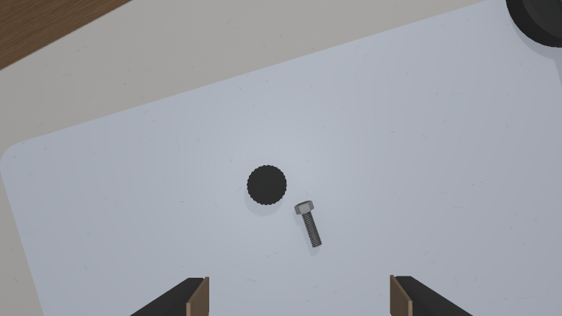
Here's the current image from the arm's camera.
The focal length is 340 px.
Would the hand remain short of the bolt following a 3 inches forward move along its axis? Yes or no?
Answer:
yes
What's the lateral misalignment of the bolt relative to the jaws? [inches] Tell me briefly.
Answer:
The side-to-side move that centers the gripper on the bolt is 0.3 inches right.
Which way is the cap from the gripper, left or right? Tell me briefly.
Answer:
Horizontally, the cap is offset from the gripper to the left.
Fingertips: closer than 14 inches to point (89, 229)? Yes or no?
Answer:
yes
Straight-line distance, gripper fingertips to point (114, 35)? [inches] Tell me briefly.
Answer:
The gap between the jaw tips and point (114, 35) is about 9.5 inches.
